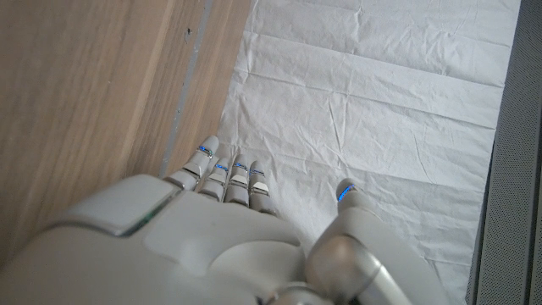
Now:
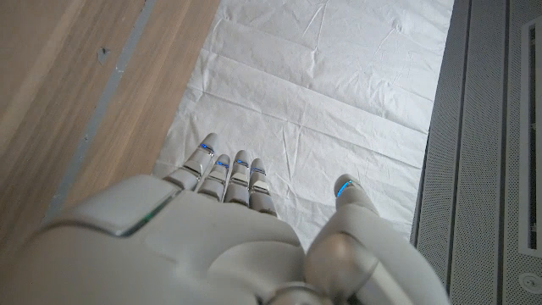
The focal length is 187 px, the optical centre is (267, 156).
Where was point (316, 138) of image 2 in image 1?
[365, 106]
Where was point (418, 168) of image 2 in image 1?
[491, 128]
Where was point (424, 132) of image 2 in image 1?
[498, 85]
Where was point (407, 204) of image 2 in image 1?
[477, 170]
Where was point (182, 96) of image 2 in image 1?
[231, 79]
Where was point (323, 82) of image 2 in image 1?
[370, 45]
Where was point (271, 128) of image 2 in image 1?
[316, 100]
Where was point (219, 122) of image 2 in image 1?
[266, 100]
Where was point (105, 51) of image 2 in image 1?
[189, 31]
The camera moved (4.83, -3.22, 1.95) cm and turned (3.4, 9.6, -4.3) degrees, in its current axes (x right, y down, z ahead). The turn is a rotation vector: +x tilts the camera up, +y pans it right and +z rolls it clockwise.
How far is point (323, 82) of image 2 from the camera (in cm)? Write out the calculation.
In image 1: (370, 45)
Lens distortion: small, but non-square pixels can throw off triangulation
Depth ~ 59.4 cm
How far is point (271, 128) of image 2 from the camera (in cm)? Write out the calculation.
In image 1: (316, 100)
Lens distortion: small
Without the rotation = (316, 100) rotated by (-3.4, -9.6, 4.3) degrees = (287, 116)
Disparity in x = 287 - 271 = 16 px
Pixels from centre = 287 - 267 = 20 px
Depth = (focal length * move right - pixels from centre * move ahead) / disparity = (187 * 4.83 - 20 * 1.95) / 16 = (903.21 - 39) / 16 = 864.21 / 16 = 54.0 cm
